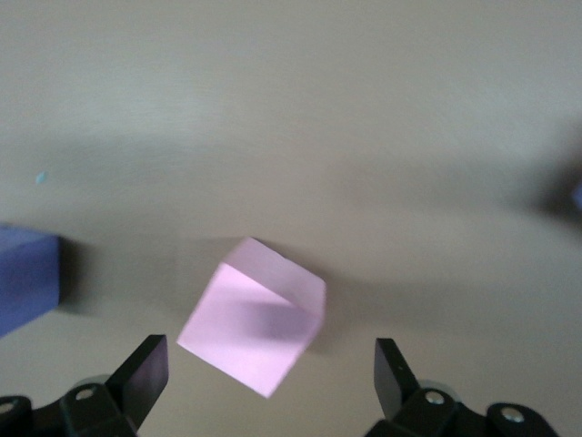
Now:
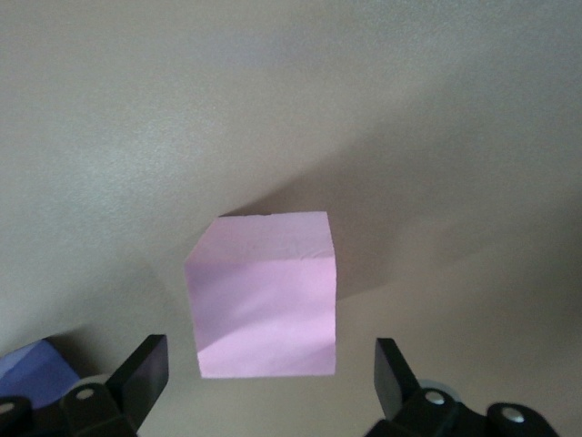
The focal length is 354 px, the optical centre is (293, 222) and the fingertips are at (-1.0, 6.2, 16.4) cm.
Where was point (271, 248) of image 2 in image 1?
[281, 287]
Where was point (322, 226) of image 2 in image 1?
[319, 290]
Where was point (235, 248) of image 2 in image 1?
[258, 270]
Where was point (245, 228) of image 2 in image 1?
[268, 260]
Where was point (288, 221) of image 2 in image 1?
[298, 273]
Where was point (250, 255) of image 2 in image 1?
[267, 283]
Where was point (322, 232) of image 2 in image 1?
[318, 295]
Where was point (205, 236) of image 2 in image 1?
[238, 246]
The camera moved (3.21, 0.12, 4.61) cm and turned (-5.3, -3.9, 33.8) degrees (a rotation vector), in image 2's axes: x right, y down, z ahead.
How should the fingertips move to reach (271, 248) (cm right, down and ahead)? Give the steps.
Match in image 1: (281, 287)
Lens distortion: small
Without the rotation = (281, 287) rotated by (5.3, 3.9, -33.8) degrees = (332, 244)
Shift in x = 332 - 271 = 61 px
Pixels from centre = 332 - 293 = 39 px
Depth = (focal length · move right - pixels from centre · move ahead) / shift = (354 · 3.21 - 39 · 4.61) / 61 = (1136.34 - 179.79) / 61 = 956.55 / 61 = 15.7 cm
Right of the camera = (x - centre x) · depth / focal length = (271 - 293) · 15.7 / 354 = -1.0 cm
Down from the camera = (y - centre y) · depth / focal length = (248 - 222) · 15.7 / 354 = 1.2 cm
From the fingertips = (right, down, depth) - fingertips = (-1.0, 1.2, 15.7) - (-1.0, 6.2, 16.4) = (0.0, -5.0, -0.7) cm
Between the fingers? no
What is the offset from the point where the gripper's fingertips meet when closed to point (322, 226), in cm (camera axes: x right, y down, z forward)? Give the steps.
Match in image 1: (319, 290)
Lens distortion: small
Without the rotation = (319, 290) rotated by (5.3, 3.9, -33.8) degrees = (366, 226)
Shift in x = 366 - 322 = 44 px
Pixels from centre = 366 - 293 = 73 px
Depth = (focal length · move right - pixels from centre · move ahead) / shift = (354 · 3.21 - 73 · 4.61) / 44 = (1136.34 - 336.53) / 44 = 799.81 / 44 = 18.2 cm
Right of the camera = (x - centre x) · depth / focal length = (322 - 293) · 18.2 / 354 = 1.5 cm
Down from the camera = (y - centre y) · depth / focal length = (226 - 222) · 18.2 / 354 = 0.2 cm
From the fingertips = (right, down, depth) - fingertips = (1.5, 0.2, 18.2) - (-1.0, 6.2, 16.4) = (2.5, -6.0, 1.8) cm
Between the fingers? no
